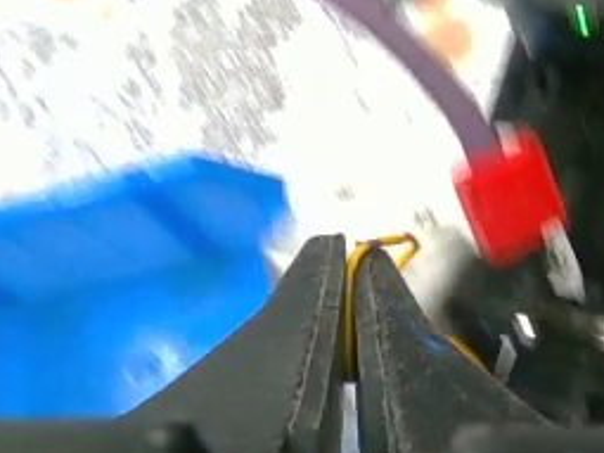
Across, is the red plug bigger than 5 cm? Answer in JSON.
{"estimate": false}

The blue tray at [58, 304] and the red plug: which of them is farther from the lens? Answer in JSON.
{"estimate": "blue tray"}

